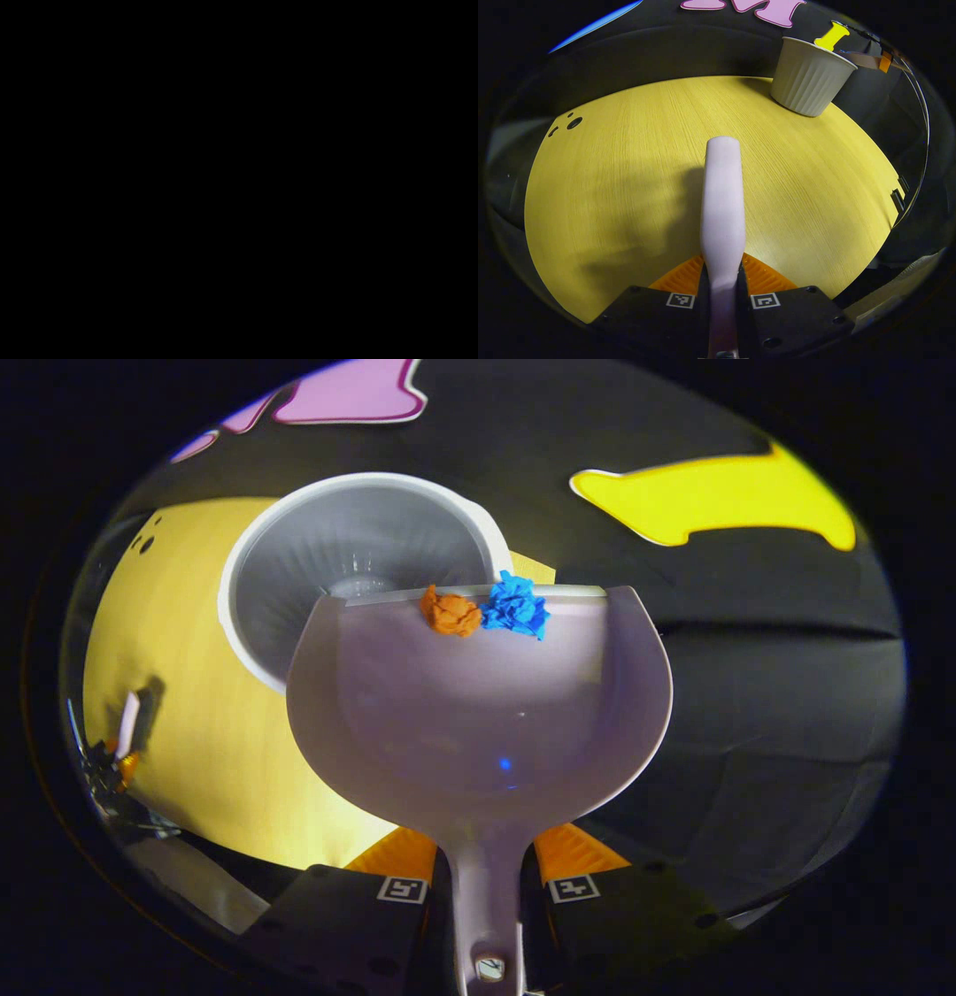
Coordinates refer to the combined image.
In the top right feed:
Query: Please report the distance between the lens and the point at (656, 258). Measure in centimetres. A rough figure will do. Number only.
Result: 16
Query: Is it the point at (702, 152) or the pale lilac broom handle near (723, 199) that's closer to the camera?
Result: pale lilac broom handle near (723, 199)
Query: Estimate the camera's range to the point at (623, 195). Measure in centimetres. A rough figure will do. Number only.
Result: 20
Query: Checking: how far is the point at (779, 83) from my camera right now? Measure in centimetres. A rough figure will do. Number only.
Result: 34
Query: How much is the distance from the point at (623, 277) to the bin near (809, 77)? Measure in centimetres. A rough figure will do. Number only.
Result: 55
